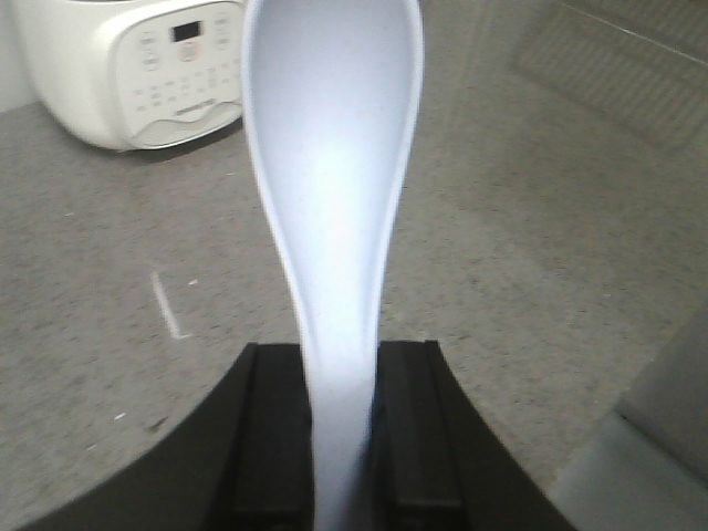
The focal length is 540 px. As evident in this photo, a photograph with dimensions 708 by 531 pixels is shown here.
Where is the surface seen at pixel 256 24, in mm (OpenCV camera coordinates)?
(-16, -42, 104)

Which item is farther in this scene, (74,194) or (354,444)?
(74,194)

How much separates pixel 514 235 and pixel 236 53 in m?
0.33

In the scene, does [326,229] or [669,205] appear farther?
[669,205]

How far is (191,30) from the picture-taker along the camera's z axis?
49.1 cm

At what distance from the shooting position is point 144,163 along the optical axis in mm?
562

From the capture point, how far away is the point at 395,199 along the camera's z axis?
0.345ft

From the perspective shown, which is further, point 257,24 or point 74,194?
point 74,194

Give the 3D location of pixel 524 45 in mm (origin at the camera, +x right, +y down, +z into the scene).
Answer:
(276, -300, 823)

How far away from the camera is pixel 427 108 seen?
0.68 meters

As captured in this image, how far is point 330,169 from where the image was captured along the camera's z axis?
10.7 cm

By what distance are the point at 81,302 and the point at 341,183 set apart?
395 millimetres

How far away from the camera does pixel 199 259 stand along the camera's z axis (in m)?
0.48

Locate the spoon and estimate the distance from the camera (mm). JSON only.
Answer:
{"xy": [331, 165], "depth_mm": 108}

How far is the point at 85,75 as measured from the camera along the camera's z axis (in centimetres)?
47.7

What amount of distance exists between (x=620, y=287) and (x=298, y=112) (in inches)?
18.86

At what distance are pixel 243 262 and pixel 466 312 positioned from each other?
197 mm

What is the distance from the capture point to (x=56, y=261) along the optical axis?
1.524 feet
